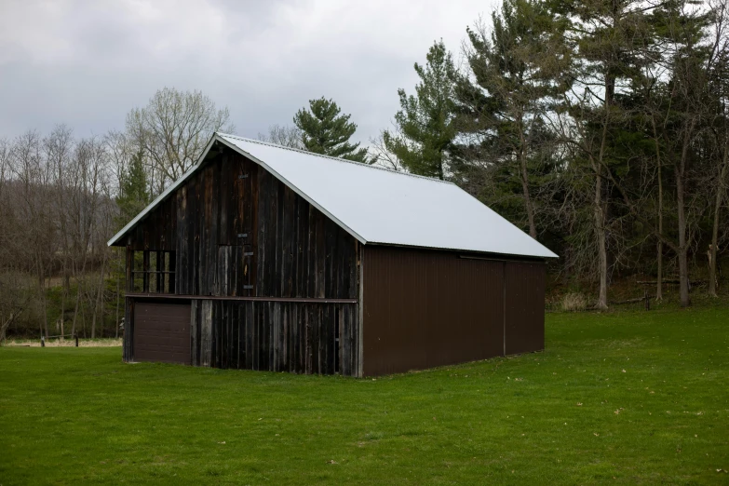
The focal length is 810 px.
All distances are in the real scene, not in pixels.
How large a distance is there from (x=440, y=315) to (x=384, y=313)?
9.05 feet

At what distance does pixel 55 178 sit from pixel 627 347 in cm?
3961

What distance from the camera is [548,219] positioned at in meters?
46.5

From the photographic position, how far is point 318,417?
13.8m

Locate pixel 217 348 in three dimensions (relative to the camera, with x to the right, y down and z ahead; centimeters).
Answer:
(-410, 294, 2269)

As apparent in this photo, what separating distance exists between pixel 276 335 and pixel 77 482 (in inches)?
484

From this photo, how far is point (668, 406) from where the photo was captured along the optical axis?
1489 centimetres

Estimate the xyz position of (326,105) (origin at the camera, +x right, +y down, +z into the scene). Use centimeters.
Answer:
(-266, -956, 5675)

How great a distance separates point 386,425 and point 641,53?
28864 millimetres

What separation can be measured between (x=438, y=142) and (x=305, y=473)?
39336mm

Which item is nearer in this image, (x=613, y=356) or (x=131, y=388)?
(x=131, y=388)

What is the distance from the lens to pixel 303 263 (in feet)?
69.4

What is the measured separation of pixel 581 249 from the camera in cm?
4419

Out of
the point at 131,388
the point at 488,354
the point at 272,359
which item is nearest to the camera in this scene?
the point at 131,388

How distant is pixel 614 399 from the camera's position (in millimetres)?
15797

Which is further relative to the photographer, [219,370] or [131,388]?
[219,370]

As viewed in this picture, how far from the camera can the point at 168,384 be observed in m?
18.7

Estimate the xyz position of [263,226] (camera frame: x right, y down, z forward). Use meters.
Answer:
(-2.71, -0.44, 21.95)

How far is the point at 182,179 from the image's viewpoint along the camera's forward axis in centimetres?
2338

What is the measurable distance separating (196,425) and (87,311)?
1726 inches

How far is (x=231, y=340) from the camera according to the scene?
73.5 feet

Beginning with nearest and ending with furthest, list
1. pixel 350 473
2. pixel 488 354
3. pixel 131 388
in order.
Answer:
1. pixel 350 473
2. pixel 131 388
3. pixel 488 354

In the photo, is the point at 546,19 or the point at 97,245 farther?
the point at 97,245
